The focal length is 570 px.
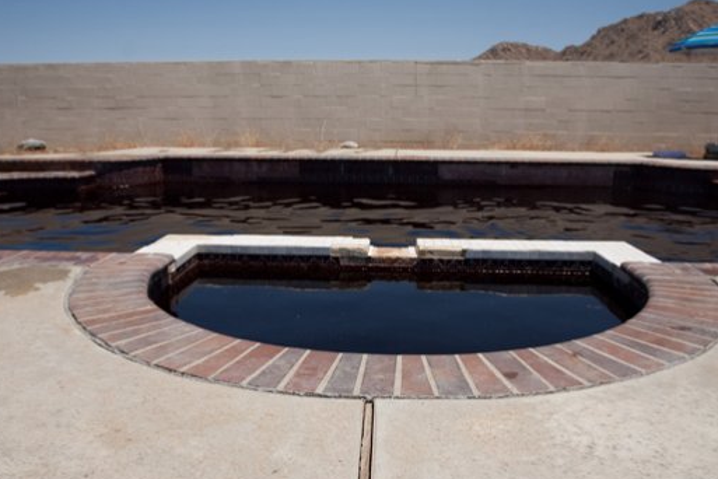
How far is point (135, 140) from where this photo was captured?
13239 millimetres

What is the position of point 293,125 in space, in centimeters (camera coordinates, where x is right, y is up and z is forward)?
(-152, 266, 1313)

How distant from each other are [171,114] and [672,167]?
10385 mm

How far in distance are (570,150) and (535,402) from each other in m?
11.7

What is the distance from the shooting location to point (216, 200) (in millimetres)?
8423

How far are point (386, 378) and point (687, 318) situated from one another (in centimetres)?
166

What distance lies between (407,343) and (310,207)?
466 centimetres

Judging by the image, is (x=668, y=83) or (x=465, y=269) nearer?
(x=465, y=269)

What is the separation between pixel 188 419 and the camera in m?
1.93

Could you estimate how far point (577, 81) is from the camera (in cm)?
1262

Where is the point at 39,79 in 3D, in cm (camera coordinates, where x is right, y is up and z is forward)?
(-726, 366, 1285)

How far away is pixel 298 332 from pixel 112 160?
7304 mm

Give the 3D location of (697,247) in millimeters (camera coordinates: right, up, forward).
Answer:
(3406, -73, 5681)

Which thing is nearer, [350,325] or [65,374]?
[65,374]

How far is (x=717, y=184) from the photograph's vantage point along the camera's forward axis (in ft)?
27.4

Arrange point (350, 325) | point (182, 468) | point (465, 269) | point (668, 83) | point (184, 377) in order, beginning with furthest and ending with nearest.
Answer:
point (668, 83) > point (465, 269) > point (350, 325) > point (184, 377) > point (182, 468)

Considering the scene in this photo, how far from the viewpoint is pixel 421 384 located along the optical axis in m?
2.16

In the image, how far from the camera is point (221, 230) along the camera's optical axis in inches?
249

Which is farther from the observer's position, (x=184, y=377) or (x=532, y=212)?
(x=532, y=212)

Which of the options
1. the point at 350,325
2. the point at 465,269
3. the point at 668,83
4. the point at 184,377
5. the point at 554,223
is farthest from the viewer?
the point at 668,83

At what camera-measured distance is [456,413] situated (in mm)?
1962

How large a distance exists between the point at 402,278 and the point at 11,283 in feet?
8.78

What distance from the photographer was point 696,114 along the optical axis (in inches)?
489
